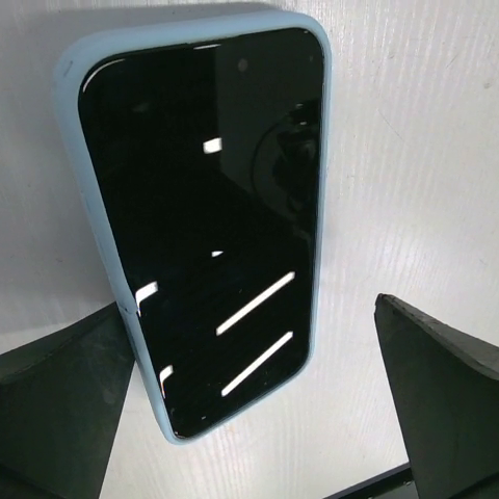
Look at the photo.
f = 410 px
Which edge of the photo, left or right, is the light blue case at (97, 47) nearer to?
left

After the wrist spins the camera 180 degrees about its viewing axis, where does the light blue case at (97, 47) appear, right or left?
right

